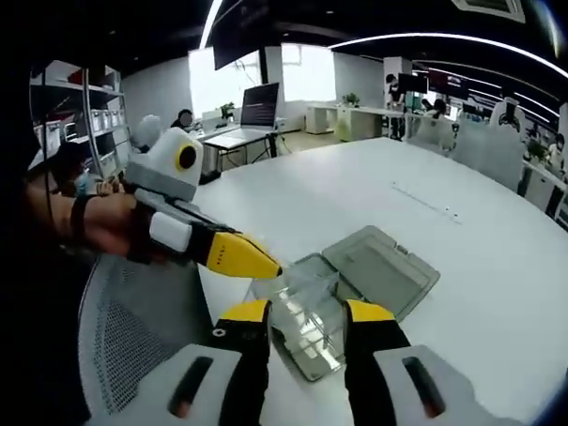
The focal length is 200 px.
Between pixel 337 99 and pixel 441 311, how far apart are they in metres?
5.796

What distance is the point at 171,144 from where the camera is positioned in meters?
0.147

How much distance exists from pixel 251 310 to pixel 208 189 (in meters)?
0.653

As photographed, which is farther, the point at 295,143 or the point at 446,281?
the point at 295,143

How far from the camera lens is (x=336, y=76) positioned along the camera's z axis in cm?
442.4

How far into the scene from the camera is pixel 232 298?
0.296 m

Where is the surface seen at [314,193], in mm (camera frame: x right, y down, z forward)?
(89, -55, 563)

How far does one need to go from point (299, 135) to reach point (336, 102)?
1598mm

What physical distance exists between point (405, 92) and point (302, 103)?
8.488 ft

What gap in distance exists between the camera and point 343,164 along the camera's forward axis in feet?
2.432

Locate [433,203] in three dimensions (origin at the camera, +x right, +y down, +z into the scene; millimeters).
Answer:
(429, -30, 455)

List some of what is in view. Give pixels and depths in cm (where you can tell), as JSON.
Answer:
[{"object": "table", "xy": [471, 238]}, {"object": "fixture", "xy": [360, 285], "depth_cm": 25.6}]

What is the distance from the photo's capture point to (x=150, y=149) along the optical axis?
0.138 metres

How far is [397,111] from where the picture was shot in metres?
3.490

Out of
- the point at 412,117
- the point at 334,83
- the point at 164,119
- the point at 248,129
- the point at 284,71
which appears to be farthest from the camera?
the point at 334,83

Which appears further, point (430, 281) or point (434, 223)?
point (434, 223)

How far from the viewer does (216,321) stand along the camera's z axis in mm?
261

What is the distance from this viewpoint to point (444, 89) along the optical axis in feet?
5.500
